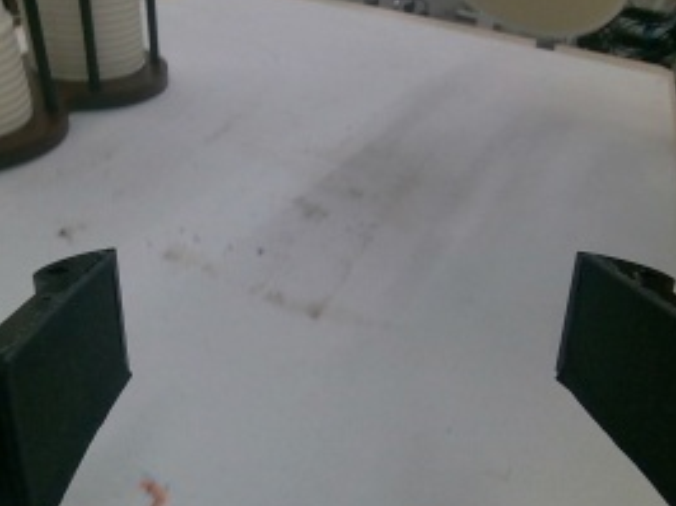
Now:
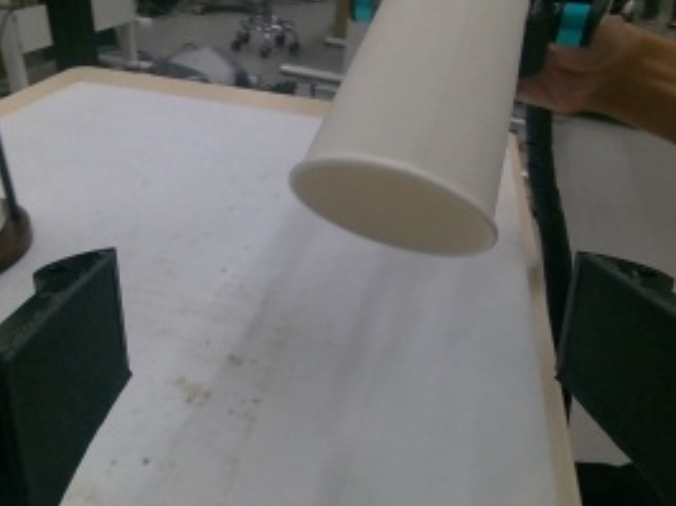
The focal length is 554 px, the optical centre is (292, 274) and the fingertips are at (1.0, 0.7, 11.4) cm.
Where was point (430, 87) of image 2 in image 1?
out of view
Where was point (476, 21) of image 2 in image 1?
out of view
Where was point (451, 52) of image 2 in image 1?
out of view
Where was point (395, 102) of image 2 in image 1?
out of view
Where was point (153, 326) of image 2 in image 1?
[275, 158]
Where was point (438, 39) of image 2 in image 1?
out of view
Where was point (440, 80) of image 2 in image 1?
out of view
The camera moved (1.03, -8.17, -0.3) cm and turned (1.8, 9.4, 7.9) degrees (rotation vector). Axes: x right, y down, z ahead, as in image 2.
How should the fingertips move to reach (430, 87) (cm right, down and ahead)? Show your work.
Match in image 1: out of view, so can't triangulate
Estimated depth ≈ 16.5 cm
Right of the camera = (x - centre x) * depth / focal length = (430 - 292) * 16.5 / 554 = 4.1 cm
Down from the camera = (y - centre y) * depth / focal length = (87 - 274) * 16.5 / 554 = -5.6 cm
Offset = (right, down, depth) - fingertips = (4.1, -5.6, 16.5) - (1.0, 0.7, 11.4) = (3.1, -6.3, 5.1) cm
Between the fingers? no
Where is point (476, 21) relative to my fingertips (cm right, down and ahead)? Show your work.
Match in image 1: out of view, so can't triangulate
Estimated depth ≈ 18.2 cm
Right of the camera = (x - centre x) * depth / focal length = (476 - 292) * 18.2 / 554 = 6.0 cm
Down from the camera = (y - centre y) * depth / focal length = (21 - 274) * 18.2 / 554 = -8.3 cm
Offset = (right, down, depth) - fingertips = (6.0, -8.3, 18.2) - (1.0, 0.7, 11.4) = (5.0, -9.0, 6.8) cm
Between the fingers? no
